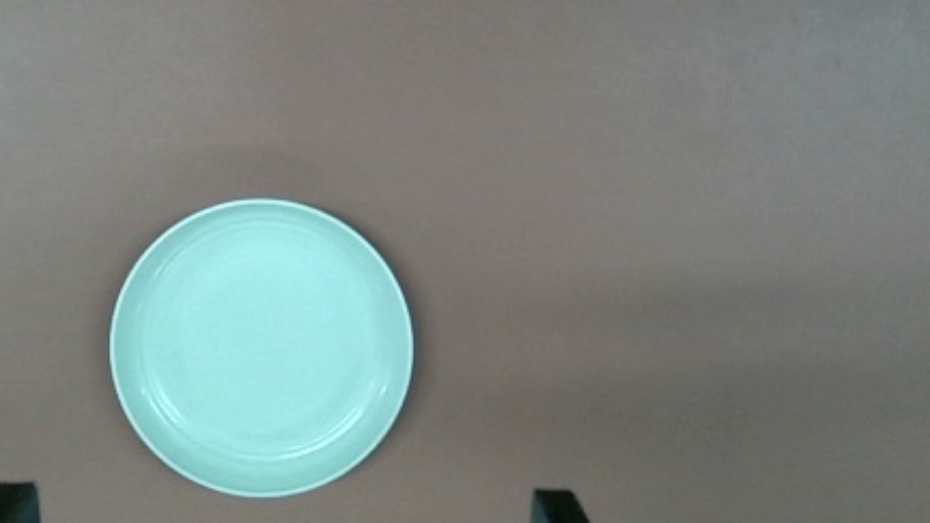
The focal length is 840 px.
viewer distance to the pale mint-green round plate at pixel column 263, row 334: 56.6 centimeters
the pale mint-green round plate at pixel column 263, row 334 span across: 19.8 centimeters
